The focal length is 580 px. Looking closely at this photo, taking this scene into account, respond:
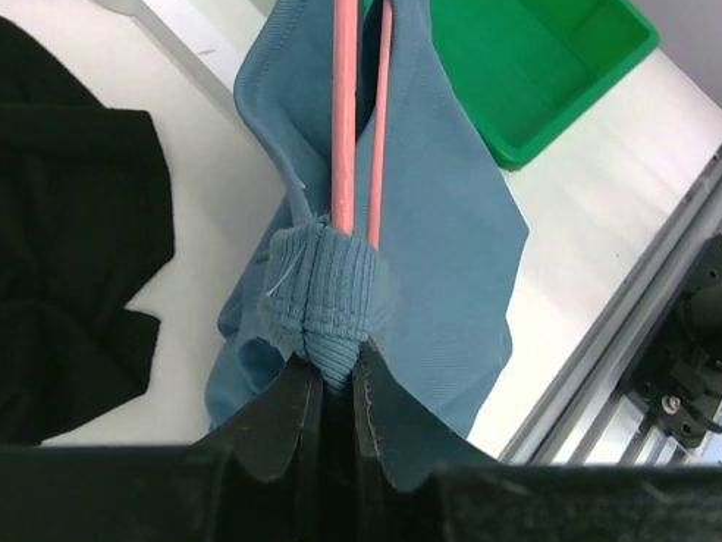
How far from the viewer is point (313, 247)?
0.378 feet

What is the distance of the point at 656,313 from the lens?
46.5 centimetres

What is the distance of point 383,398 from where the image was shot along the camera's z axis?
0.325ft

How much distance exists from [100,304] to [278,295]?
0.753 ft

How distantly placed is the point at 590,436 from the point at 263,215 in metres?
0.271

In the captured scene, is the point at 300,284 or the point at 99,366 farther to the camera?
the point at 99,366

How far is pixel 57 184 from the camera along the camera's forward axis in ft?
1.066

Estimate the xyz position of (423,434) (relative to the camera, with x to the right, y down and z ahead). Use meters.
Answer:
(0.009, 0.024, 0.083)

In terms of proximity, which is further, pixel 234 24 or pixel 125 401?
pixel 234 24

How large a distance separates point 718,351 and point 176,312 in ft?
1.279

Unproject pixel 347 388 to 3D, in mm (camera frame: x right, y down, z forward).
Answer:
(-3, 22, 109)

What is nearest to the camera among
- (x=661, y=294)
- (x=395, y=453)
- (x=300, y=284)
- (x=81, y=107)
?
(x=395, y=453)

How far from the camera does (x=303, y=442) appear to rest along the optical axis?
80mm

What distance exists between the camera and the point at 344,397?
0.353ft

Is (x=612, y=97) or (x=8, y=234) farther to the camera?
(x=612, y=97)

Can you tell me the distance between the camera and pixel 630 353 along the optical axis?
44.1 cm

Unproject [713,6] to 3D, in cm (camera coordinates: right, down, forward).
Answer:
(36.6, -27.4, 60.8)

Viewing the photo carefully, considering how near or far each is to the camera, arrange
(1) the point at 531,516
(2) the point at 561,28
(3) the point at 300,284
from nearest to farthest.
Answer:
1. (1) the point at 531,516
2. (3) the point at 300,284
3. (2) the point at 561,28

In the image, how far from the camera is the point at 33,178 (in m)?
0.320

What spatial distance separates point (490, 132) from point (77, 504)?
38.8 cm

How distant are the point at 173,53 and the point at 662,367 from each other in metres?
0.423

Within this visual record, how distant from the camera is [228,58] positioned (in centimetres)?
39.2

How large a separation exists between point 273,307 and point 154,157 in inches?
10.49
